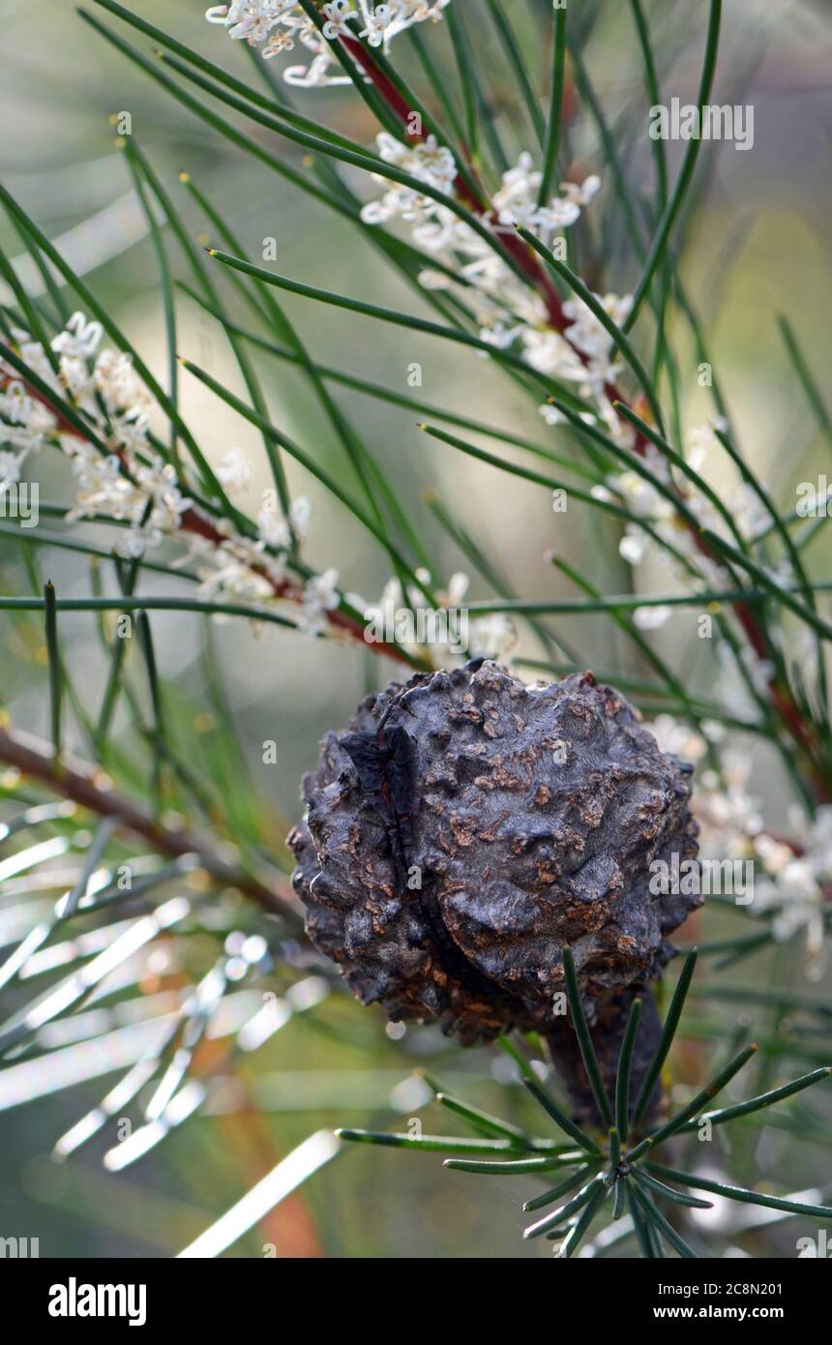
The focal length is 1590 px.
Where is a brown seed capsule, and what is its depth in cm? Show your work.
Location: (490, 848)
Endpoints: (297, 864), (693, 835)
Size in the image = √((693 - 297)² + (864 - 835)²) = 397 px
True size ≈ 2.4 cm
Depth = focal length × true size / size in the image = 1590 × 2.4 / 397 = 9.6 cm
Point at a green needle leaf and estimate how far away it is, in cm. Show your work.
Location: (585, 1037)
Endpoints: (565, 944), (608, 1126)
Size in the image = √((608 - 565)² + (1126 - 944)²) = 187 px
True size ≈ 1.1 cm
Depth = focal length × true size / size in the image = 1590 × 1.1 / 187 = 9.4 cm
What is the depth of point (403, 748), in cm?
9.7
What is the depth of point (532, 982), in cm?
9.5
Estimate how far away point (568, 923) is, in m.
0.095
